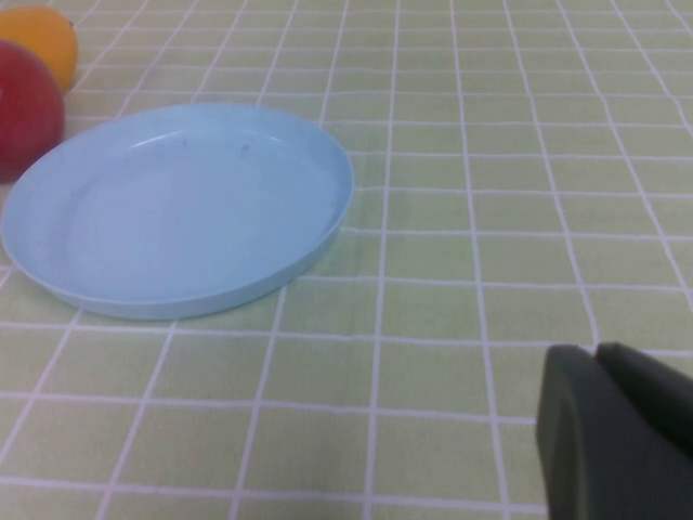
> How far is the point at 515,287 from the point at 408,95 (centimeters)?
23.2
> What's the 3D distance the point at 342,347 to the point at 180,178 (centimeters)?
18.1
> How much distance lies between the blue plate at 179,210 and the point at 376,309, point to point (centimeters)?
14.4
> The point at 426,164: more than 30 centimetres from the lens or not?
Yes
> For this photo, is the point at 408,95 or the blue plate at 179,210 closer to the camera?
blue plate at 179,210
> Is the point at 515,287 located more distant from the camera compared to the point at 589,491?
Yes
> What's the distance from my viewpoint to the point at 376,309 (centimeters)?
32.9
